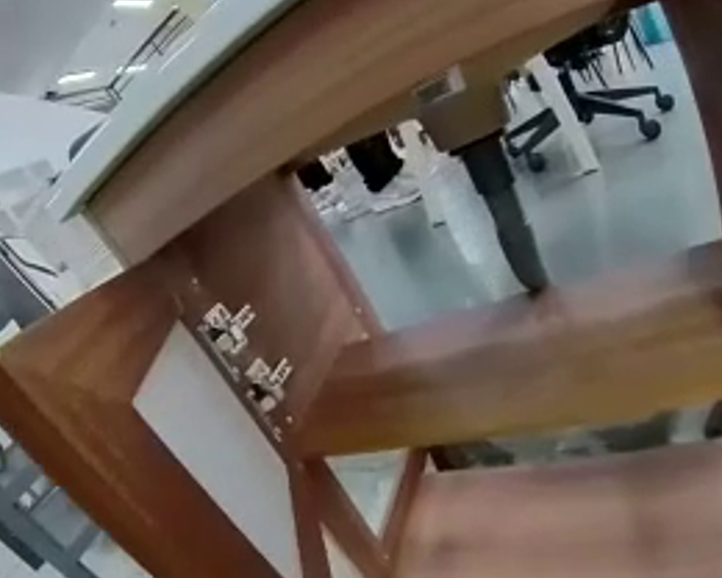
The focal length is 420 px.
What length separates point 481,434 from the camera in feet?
1.170

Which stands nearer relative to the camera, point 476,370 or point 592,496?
point 476,370

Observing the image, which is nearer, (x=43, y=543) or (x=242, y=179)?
(x=242, y=179)

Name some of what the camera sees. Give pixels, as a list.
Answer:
- cabinet (520, 4)

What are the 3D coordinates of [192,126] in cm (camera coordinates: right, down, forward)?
(-10.5, -11.2, 26.4)

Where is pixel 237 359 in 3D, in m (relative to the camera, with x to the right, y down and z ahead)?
(-0.115, 0.064, 0.378)

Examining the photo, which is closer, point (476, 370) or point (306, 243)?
point (476, 370)

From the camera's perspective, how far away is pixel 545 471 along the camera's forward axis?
59.3cm

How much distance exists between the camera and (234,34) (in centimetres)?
22.0

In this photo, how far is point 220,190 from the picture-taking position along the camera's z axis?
0.933 feet

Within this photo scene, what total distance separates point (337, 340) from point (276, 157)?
1.146 ft

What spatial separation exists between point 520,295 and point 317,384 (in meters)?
0.263

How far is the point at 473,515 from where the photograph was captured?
22.55 inches

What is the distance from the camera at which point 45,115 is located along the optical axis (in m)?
3.584

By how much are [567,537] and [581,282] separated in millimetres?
322

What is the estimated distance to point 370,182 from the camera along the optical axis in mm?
2033

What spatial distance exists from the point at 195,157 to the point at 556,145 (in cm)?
154.1

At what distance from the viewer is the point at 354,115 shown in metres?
0.245
